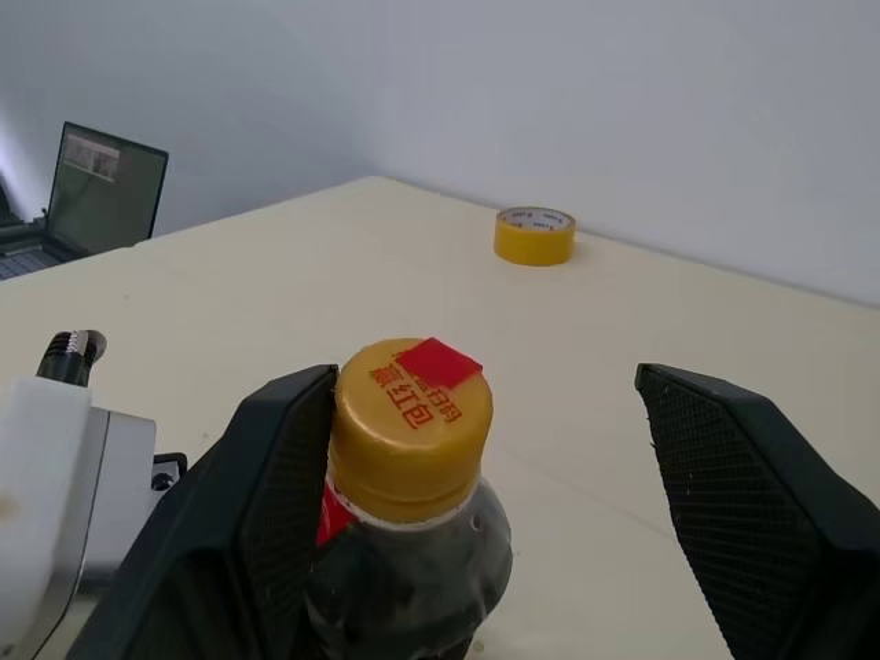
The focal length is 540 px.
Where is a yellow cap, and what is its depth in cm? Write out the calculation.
Position in the image: (407, 440)
Opposite edges: (334, 423), (484, 439)
Size in pixels = √((484 - 334)² + (439 - 423)²) = 151 px
True size ≈ 2.6 cm
Distance = focal length × true size / size in pixels = 540 × 2.6 / 151 = 9.3 cm
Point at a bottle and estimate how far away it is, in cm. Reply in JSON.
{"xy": [402, 587], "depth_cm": 10.5}
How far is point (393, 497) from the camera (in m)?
0.093
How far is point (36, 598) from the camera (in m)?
0.089
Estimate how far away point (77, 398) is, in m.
0.113
